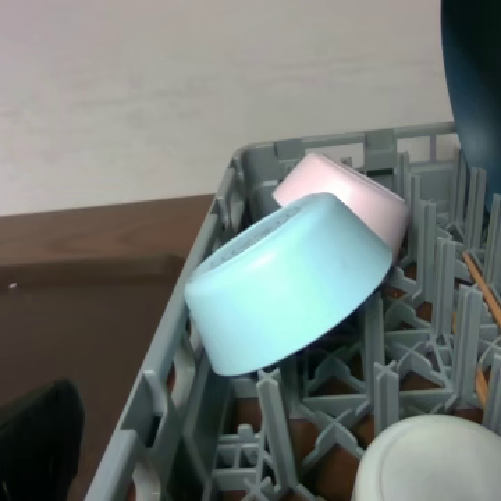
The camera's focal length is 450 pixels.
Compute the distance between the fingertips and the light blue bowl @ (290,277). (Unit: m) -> 0.113 m
